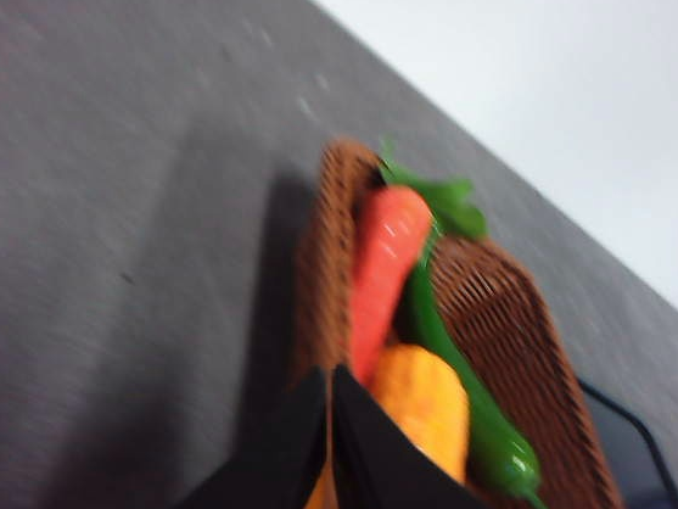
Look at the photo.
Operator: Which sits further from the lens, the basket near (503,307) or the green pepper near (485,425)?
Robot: basket
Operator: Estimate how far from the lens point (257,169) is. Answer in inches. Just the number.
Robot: 14.2
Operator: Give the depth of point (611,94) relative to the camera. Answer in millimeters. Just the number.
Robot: 764
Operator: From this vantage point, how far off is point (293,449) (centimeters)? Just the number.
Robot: 8.8
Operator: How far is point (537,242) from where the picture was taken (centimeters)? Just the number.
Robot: 70.3
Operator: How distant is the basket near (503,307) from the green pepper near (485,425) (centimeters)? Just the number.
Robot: 11.8
